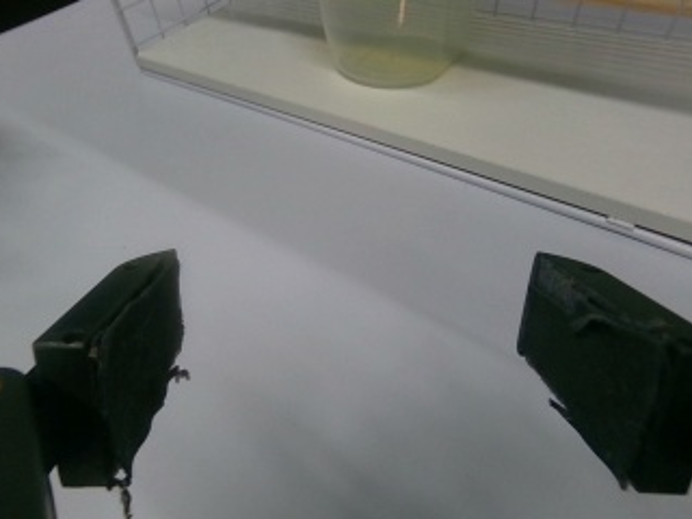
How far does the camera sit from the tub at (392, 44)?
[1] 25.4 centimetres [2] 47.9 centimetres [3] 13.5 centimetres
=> 1
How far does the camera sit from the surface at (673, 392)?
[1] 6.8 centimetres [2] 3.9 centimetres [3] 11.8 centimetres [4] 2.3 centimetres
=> 1
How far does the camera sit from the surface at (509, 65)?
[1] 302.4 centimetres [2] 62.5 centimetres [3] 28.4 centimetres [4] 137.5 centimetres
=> 3
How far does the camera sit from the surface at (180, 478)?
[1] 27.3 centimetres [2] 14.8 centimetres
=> 2
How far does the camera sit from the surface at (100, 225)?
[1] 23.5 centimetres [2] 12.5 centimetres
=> 1
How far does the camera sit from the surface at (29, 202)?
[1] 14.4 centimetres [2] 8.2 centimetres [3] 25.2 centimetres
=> 3
